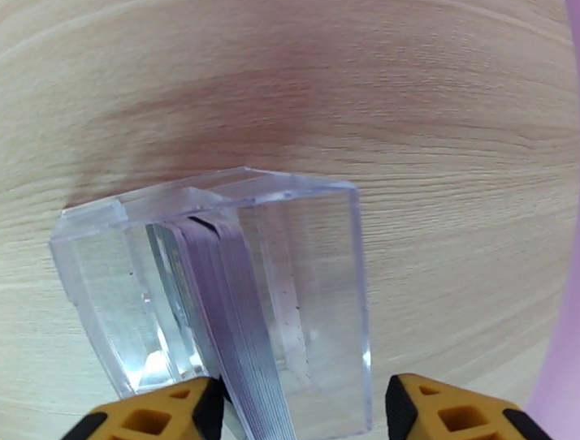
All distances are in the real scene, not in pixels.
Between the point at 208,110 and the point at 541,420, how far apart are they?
1.665 ft

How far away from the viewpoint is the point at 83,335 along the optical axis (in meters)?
0.15

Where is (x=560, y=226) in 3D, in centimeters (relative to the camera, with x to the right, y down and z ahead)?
(21.5, 0.5, 20.7)

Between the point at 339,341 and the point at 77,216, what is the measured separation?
149 millimetres

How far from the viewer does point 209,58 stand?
5.21 inches

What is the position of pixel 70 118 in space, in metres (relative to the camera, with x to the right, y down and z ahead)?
(-0.099, -0.046, 0.124)

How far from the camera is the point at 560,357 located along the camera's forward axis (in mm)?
278

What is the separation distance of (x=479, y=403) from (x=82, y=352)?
183 mm

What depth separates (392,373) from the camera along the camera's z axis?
0.641ft

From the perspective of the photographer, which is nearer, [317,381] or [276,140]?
[276,140]

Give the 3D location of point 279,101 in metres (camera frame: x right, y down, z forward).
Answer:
(-0.005, -0.051, 0.144)

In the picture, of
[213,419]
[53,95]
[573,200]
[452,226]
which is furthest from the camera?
[573,200]

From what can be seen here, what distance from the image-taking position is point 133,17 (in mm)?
119

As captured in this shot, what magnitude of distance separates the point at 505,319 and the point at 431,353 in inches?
2.84

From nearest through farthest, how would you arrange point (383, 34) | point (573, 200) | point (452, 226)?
point (383, 34), point (452, 226), point (573, 200)

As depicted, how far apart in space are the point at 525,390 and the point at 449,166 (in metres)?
0.28

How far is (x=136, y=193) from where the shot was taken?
139 mm

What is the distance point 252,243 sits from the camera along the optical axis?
15.6 cm

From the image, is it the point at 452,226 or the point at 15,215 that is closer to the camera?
the point at 15,215

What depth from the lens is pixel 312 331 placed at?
174mm

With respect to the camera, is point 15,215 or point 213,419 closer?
point 213,419

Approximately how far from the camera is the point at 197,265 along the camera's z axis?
79 mm

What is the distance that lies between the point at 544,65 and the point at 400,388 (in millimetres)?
238
